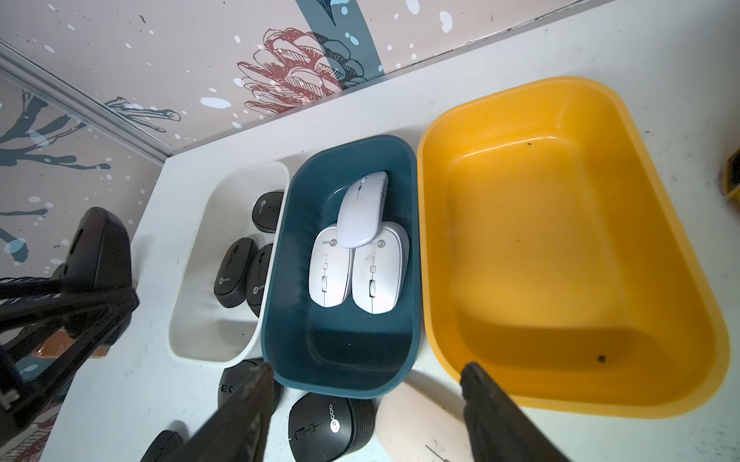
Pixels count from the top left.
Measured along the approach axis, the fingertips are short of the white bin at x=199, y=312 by 21.5 centimeters.
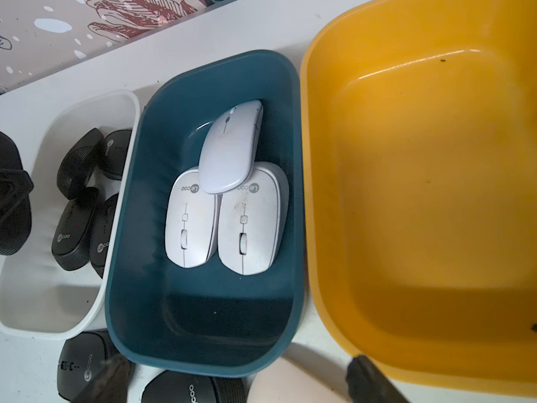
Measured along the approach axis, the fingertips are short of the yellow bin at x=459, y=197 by 13.7 centimeters.
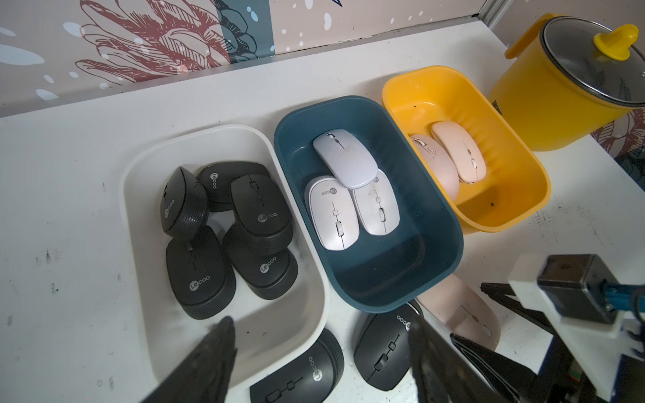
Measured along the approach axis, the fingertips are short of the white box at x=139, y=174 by 17.2 centimeters.
